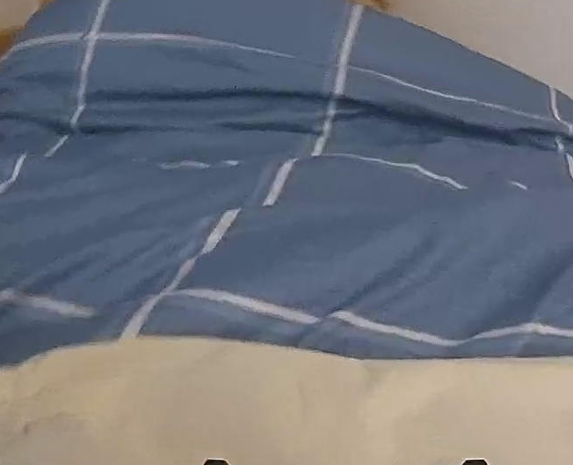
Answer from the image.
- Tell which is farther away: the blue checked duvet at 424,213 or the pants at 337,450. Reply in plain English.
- Comparing how far the blue checked duvet at 424,213 and the pants at 337,450 are from the camera, the farther is the blue checked duvet.
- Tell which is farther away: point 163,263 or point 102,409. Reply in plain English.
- Comparing how far point 163,263 and point 102,409 are from the camera, the farther is point 163,263.
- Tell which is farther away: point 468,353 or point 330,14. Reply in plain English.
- Comparing how far point 468,353 and point 330,14 are from the camera, the farther is point 330,14.
